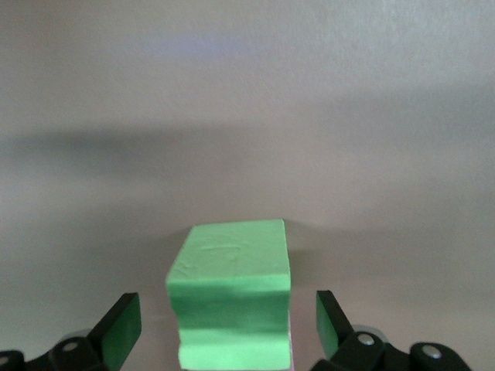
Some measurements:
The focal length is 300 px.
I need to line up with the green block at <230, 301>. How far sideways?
right 0.2 cm
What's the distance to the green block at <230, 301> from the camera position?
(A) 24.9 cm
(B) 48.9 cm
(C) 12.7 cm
(C)
